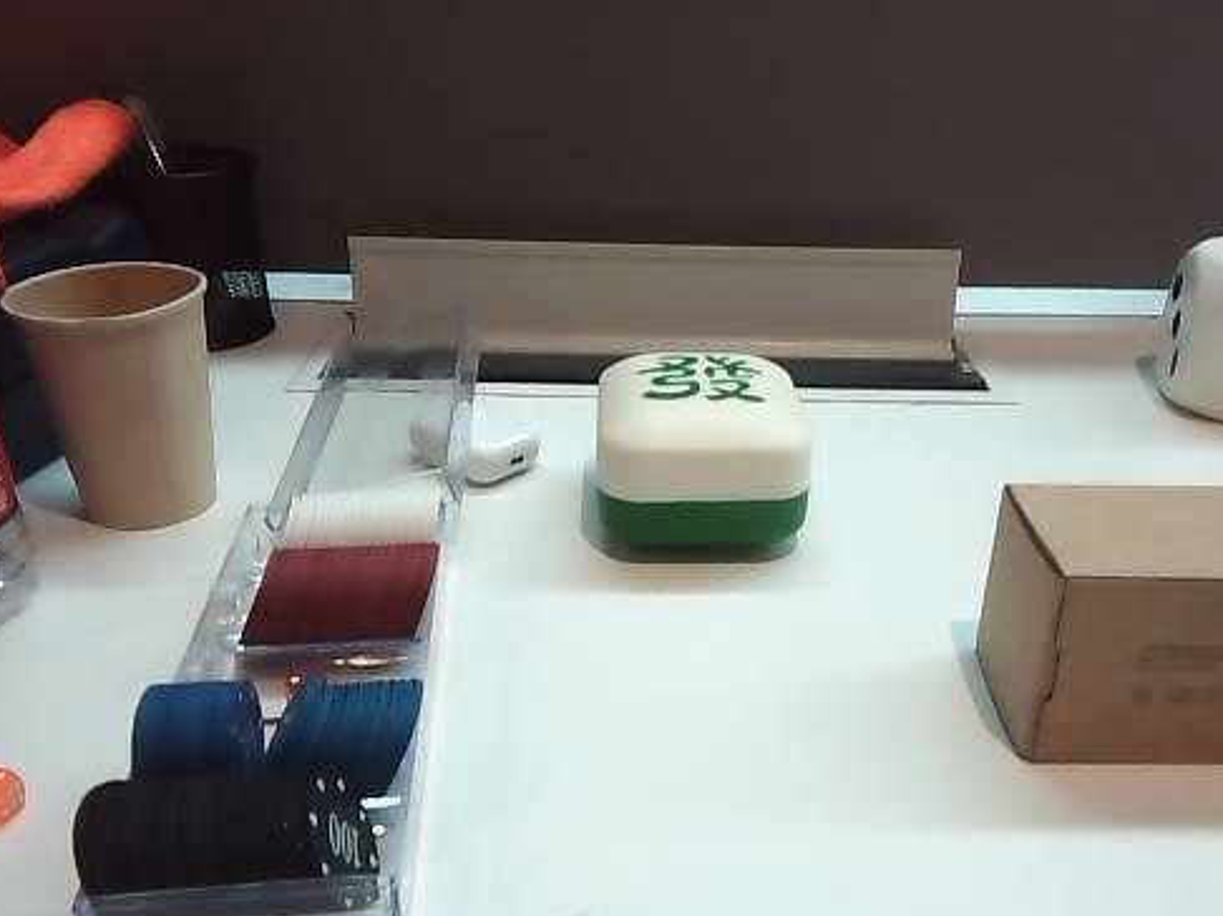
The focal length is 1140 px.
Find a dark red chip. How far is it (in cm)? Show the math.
Position in the image: (353, 592)
Edge pixels: (255, 598), (429, 590)
Size in the image = √((429 - 255)² + (598 - 590)²) = 174 px
True size ≈ 5.6 cm
Depth = focal length × true size / size in the image = 1140 × 5.6 / 174 = 36.7 cm
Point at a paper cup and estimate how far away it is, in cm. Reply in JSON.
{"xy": [111, 333], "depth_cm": 42.9}
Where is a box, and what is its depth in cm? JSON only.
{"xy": [1163, 622], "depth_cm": 33.8}
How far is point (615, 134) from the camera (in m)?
0.69
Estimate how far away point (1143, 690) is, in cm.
34.8
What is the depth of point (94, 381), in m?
0.44
